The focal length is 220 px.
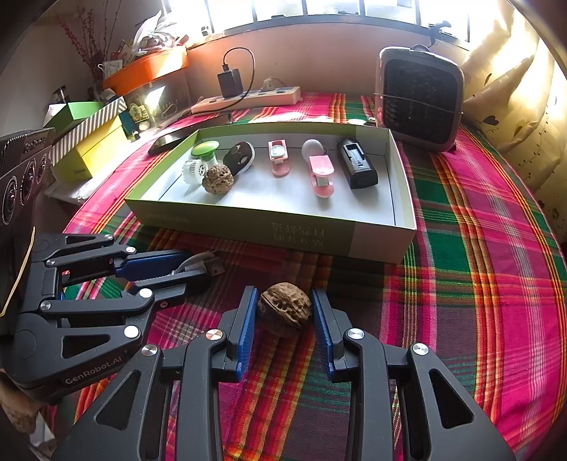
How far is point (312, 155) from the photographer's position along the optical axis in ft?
0.666

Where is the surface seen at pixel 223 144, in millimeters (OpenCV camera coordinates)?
(-76, -122, 261)

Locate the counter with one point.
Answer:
(497, 284)

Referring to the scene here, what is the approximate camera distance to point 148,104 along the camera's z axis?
43.0 centimetres

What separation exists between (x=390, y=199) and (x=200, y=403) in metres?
0.190

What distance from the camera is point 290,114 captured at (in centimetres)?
33.1

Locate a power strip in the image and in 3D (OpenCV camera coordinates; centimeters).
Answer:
[248,100], at (-6.9, -28.8, 38.9)

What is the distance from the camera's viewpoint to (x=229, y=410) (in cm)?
8.9

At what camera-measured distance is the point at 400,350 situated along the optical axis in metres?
0.069

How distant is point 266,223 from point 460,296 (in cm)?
14.4

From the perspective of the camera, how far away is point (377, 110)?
0.767 feet

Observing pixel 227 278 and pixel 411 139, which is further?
pixel 411 139

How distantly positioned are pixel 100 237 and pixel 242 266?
11.5 cm

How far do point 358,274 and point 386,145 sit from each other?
0.155m

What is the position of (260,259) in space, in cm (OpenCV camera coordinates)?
(-1.5, 1.5, 15.2)

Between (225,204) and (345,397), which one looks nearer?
(345,397)

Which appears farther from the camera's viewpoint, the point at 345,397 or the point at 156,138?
the point at 156,138

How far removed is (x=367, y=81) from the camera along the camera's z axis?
0.399m

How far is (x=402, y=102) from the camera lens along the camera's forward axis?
19.6cm
